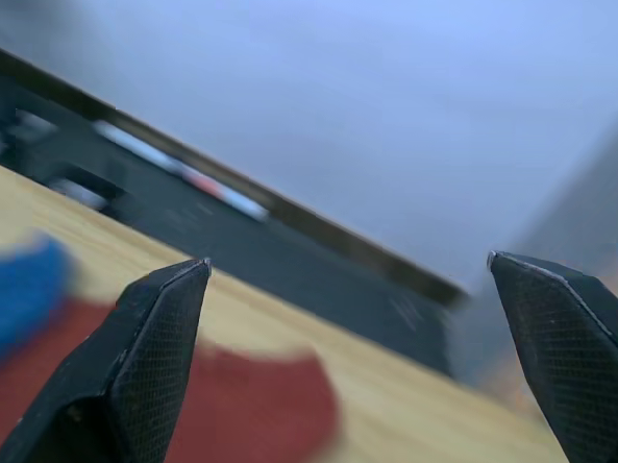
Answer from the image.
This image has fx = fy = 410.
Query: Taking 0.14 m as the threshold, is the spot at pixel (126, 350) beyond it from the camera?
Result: no
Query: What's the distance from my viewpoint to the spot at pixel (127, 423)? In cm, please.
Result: approx. 6.2 cm
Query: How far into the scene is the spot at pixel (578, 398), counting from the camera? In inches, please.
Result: approx. 2.8 in
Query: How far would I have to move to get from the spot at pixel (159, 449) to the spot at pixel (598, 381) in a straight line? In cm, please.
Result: approx. 7.7 cm
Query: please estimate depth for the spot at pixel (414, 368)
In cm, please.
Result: approx. 31.4 cm
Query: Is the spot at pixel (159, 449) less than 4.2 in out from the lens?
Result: yes
